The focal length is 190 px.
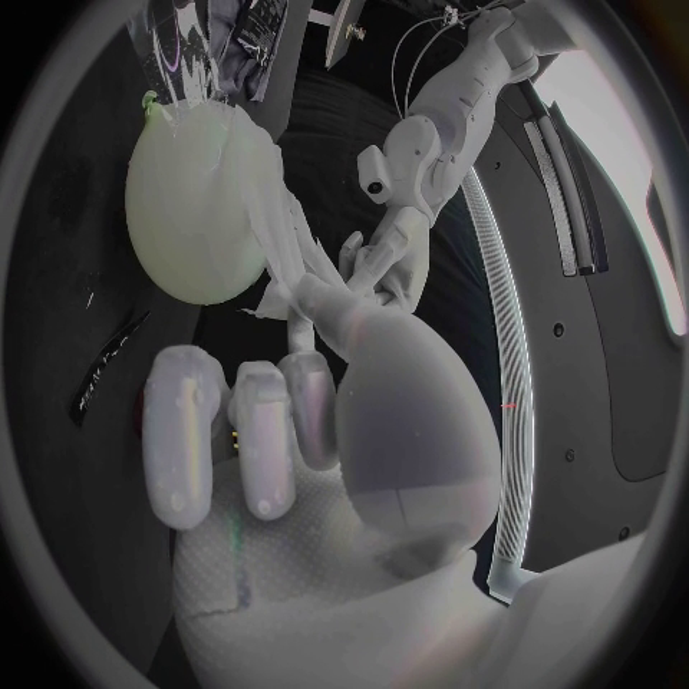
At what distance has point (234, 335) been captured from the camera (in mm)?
589

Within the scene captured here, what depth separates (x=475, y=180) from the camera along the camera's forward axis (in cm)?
147.1

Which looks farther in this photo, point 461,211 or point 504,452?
point 461,211

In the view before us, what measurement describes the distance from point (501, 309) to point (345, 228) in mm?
1365

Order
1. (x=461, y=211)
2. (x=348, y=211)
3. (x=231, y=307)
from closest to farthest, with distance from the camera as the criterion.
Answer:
(x=231, y=307) < (x=348, y=211) < (x=461, y=211)

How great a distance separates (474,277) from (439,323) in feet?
2.25

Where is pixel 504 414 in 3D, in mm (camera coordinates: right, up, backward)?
(1207, -412, -1073)

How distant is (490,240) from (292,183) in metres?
1.70

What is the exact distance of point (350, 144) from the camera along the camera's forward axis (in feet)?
3.48

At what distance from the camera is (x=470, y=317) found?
1.16 metres

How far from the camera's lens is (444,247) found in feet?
3.94

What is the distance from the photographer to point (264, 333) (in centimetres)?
62.8

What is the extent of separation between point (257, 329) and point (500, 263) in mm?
1848

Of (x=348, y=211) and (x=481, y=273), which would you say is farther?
(x=481, y=273)

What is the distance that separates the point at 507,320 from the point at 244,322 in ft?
5.76

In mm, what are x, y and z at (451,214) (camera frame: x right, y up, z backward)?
(973, 901, -1372)

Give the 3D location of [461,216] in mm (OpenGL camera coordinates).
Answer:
(1149, 966, -1456)

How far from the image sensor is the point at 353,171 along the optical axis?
98.8 centimetres

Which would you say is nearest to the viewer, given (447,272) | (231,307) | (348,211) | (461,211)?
(231,307)

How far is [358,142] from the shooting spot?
1096mm

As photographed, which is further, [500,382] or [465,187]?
[465,187]

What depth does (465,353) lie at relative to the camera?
3.498ft

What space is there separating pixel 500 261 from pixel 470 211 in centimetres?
60.2
